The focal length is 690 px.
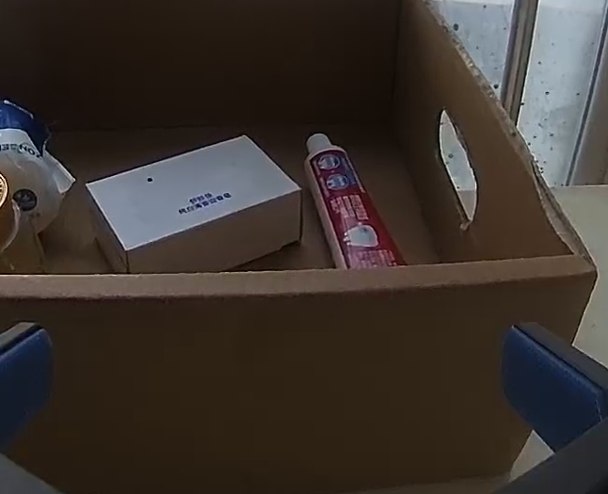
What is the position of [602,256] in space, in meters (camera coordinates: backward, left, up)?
(-0.386, -0.175, -0.009)

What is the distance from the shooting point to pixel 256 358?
21.0 cm

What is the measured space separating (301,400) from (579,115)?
73.2 cm

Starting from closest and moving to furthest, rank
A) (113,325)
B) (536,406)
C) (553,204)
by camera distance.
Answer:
(536,406), (113,325), (553,204)

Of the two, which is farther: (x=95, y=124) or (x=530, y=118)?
(x=530, y=118)

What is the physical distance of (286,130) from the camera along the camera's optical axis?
0.468 m

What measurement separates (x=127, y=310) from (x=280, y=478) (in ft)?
0.342

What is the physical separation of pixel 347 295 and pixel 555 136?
742 mm

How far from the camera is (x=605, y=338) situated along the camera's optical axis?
13.28 inches

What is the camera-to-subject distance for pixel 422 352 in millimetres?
216

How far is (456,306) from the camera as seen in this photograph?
20.4cm

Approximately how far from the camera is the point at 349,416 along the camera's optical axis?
23.4 centimetres

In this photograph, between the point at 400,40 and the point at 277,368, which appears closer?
the point at 277,368

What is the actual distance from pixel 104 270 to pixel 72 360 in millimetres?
161

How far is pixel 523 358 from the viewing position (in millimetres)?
120

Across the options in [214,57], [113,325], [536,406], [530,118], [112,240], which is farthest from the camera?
[530,118]

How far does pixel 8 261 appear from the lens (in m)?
0.302

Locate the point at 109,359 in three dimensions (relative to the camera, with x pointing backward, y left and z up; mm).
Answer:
(-205, 58, -35)

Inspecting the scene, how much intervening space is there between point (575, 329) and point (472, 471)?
0.087 metres

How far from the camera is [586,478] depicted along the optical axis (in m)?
0.068

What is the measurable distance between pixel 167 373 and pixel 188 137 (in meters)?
0.270

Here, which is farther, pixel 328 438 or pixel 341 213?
pixel 341 213

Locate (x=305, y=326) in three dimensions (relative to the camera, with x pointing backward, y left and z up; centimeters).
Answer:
(-20.3, 0.0, -2.3)
